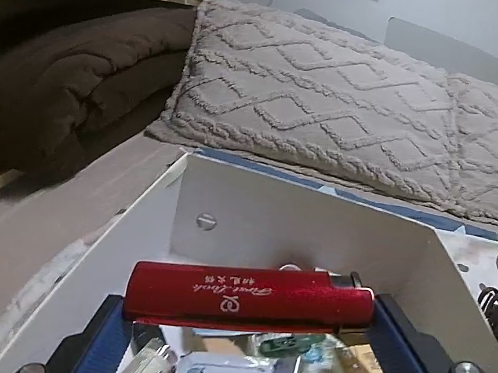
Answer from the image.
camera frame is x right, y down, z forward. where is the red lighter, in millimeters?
[1, 27, 104]
